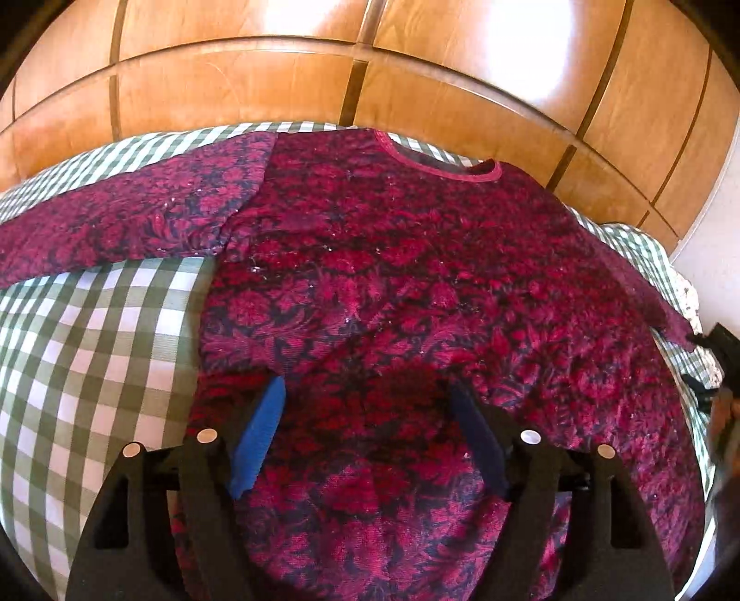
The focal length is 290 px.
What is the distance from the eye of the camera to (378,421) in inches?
4.08

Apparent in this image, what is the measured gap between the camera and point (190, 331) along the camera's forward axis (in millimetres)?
118

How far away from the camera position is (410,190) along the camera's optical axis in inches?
8.29

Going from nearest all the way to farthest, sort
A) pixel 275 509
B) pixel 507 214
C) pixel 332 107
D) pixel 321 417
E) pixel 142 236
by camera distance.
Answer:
pixel 275 509 → pixel 321 417 → pixel 142 236 → pixel 507 214 → pixel 332 107

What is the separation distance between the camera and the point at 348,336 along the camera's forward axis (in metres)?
0.125

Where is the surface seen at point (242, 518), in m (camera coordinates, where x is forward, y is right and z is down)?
(0.072, -0.044, 0.075)

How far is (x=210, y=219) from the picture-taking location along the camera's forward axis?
0.486ft

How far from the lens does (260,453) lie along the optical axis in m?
0.079

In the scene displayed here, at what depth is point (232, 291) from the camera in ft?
0.416

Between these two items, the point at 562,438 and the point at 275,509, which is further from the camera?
the point at 562,438

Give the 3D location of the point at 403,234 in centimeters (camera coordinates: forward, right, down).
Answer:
(17.4, 2.2, -4.5)

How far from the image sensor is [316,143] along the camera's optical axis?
0.235 m

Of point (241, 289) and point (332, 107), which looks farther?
point (332, 107)

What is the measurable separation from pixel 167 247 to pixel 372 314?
0.130m

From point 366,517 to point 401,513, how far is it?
1.3 centimetres

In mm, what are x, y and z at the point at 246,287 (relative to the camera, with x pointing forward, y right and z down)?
(129, -59, -9)

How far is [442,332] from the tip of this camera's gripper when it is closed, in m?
0.042

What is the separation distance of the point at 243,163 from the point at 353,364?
177 mm

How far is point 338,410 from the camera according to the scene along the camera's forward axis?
4.12 inches

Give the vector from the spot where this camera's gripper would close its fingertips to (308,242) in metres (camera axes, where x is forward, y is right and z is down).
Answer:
(0.024, -0.033, -0.070)

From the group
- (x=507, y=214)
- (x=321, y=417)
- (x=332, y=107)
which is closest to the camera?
(x=321, y=417)

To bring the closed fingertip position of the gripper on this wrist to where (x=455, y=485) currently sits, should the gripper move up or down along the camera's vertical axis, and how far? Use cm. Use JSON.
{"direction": "down", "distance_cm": 3.3}

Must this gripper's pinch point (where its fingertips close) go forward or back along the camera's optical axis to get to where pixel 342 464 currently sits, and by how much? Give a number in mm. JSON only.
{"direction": "back", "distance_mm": 40}

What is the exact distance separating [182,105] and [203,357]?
0.375m

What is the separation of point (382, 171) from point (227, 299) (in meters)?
0.166

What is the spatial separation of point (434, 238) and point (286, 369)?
12.2 centimetres

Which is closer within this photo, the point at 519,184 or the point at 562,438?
the point at 562,438
